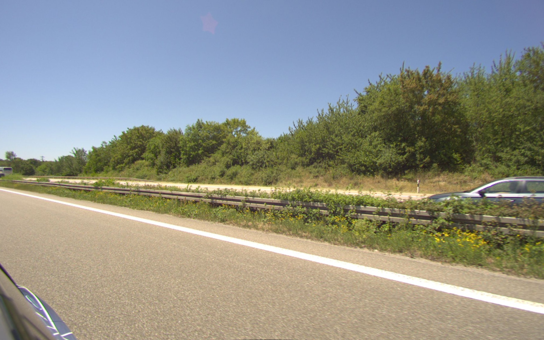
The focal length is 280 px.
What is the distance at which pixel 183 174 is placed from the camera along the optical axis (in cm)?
4991

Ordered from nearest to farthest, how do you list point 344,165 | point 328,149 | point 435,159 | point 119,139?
point 435,159 < point 344,165 < point 328,149 < point 119,139

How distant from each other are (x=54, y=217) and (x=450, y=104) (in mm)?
30567

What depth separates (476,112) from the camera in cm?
2484

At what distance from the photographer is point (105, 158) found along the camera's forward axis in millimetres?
76080

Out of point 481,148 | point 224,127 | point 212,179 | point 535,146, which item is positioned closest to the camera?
point 535,146

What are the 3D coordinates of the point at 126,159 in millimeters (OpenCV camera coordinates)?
(-34514, -2210, 68988)

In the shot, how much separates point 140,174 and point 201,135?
16947 millimetres

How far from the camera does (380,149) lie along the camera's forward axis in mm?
28799

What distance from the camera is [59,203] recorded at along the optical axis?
14680 mm

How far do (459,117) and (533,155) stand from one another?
232 inches

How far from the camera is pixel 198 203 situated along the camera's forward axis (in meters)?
11.4

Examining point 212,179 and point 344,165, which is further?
point 212,179

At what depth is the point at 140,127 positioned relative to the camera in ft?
239

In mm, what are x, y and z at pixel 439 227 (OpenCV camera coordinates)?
(3454, 1137, 5693)

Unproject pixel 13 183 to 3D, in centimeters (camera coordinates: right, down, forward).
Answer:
(-3129, 173, 3477)

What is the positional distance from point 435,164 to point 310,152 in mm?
13793

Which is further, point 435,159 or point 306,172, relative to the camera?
point 306,172

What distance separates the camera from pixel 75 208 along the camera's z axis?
480 inches

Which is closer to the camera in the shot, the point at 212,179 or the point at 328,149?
the point at 328,149

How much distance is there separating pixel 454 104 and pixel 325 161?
1413 cm

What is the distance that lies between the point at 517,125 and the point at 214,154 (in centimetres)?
4103

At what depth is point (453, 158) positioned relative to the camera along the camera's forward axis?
85.3 feet
